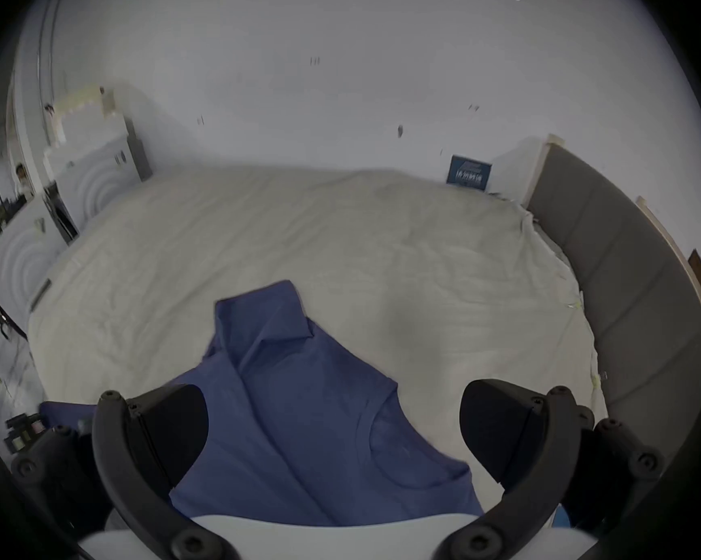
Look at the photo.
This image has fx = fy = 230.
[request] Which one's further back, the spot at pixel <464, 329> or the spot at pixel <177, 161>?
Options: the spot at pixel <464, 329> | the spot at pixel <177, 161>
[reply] the spot at pixel <177, 161>
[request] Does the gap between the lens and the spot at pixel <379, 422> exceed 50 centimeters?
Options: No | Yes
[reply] No
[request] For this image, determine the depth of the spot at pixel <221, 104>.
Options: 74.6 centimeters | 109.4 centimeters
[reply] 74.6 centimeters
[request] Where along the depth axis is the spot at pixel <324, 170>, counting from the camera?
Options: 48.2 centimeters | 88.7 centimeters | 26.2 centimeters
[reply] 88.7 centimeters
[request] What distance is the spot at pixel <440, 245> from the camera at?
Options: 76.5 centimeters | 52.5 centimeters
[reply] 52.5 centimeters
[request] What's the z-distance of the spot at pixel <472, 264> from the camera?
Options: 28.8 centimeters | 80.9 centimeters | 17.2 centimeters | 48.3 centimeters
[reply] 48.3 centimeters
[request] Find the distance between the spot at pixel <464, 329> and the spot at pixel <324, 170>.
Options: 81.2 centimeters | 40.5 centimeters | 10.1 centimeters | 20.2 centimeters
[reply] 81.2 centimeters
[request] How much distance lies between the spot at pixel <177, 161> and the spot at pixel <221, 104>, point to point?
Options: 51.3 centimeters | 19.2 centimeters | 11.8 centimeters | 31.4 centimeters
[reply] 51.3 centimeters
